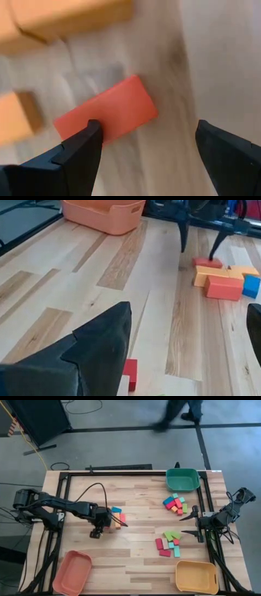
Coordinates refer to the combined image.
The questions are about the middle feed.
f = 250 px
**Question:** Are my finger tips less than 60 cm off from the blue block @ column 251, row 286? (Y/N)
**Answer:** Y

